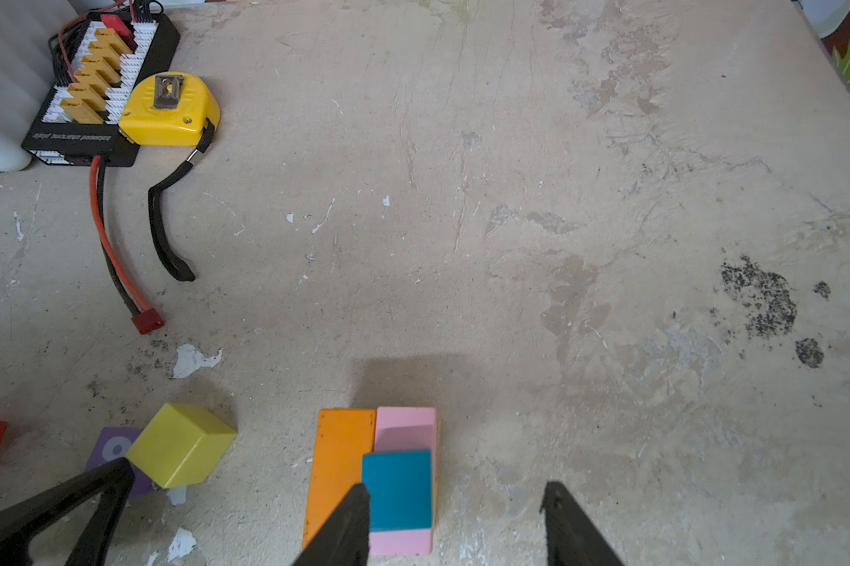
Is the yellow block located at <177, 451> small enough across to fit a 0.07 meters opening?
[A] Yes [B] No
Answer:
A
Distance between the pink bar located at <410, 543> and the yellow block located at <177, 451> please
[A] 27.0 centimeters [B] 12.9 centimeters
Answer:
B
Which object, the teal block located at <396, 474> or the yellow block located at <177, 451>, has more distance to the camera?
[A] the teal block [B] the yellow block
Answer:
B
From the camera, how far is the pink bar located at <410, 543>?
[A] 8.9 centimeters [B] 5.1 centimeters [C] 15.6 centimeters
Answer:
C
